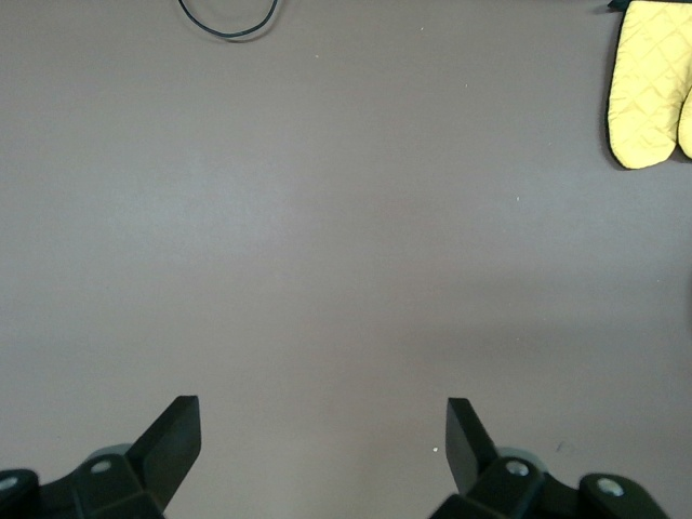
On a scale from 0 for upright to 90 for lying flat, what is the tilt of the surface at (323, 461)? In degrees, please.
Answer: 90
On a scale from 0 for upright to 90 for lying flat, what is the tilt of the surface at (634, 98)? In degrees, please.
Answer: 84
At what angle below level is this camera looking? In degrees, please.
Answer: 87
